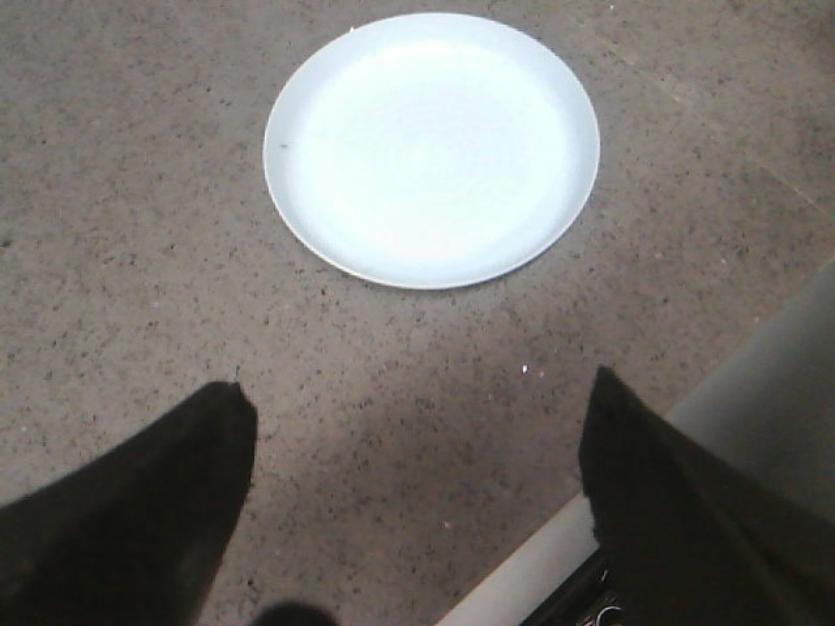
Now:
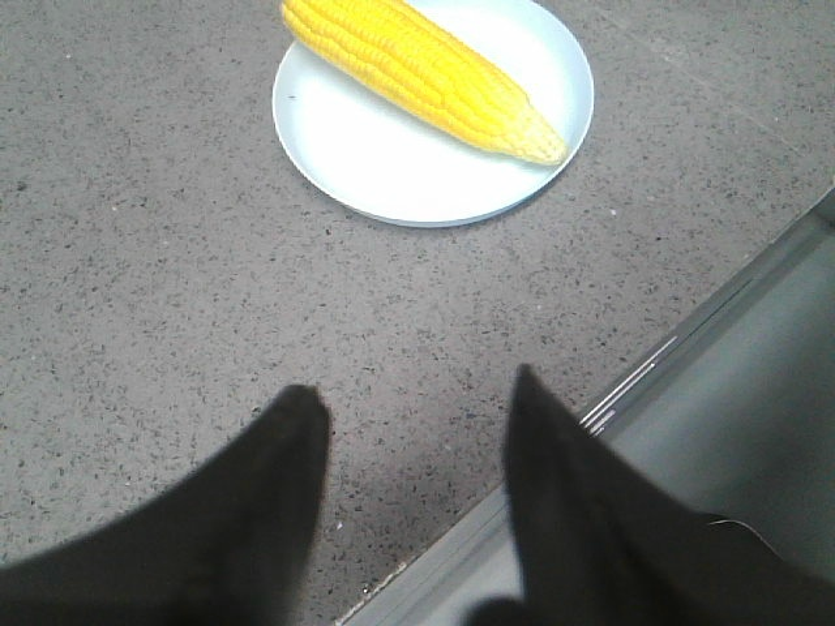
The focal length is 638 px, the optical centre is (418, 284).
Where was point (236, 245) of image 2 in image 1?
[229, 307]
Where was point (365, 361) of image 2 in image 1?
[363, 433]
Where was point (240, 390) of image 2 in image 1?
hidden
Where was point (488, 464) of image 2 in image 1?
[489, 545]
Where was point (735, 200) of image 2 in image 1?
[746, 257]
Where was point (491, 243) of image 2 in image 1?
[492, 304]
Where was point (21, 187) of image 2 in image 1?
[6, 243]
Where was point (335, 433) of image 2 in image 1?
[332, 511]
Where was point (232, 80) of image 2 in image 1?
[223, 122]
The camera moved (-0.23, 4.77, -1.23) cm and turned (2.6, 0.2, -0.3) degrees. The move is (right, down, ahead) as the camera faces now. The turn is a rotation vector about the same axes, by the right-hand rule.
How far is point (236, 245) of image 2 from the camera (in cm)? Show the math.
Match in image 1: (229, 307)
Lens distortion: small
Without the rotation = (229, 307) rotated by (-2.6, -0.2, 0.3) degrees = (226, 335)
Disparity in y = 335 - 245 = 90 px
Pixels from centre = 335 - 284 = 51 px
Depth = (focal length * move down - pixels from centre * move ahead) / disparity = (638 * 4.77 - 51 * (-1.23)) / 90 = (3043.26 - (-62.73)) / 90 = 3105.99 / 90 = 34.5 cm
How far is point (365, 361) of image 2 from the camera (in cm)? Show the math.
Match in image 1: (363, 433)
Lens distortion: small
Without the rotation = (363, 433) rotated by (-2.6, -0.2, 0.3) degrees = (359, 464)
Disparity in y = 464 - 361 = 103 px
Pixels from centre = 464 - 284 = 180 px
Depth = (focal length * move down - pixels from centre * move ahead) / disparity = (638 * 4.77 - 180 * (-1.23)) / 103 = (3043.26 - (-221.4)) / 103 = 3264.66 / 103 = 31.7 cm
